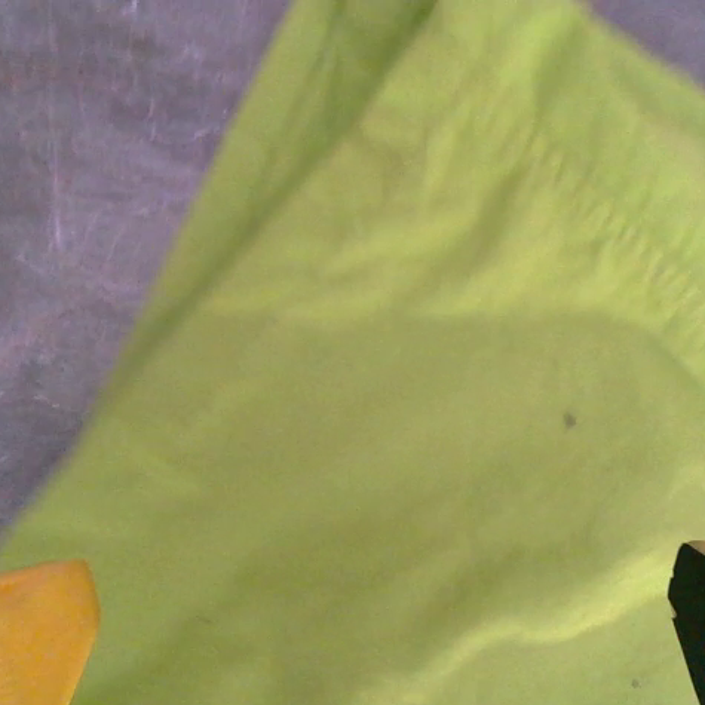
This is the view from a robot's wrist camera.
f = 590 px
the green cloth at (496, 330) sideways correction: 0.036 m to the right.
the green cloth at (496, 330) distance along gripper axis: 0.101 m.
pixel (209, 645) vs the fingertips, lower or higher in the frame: Lower.
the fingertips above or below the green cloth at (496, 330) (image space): Below.
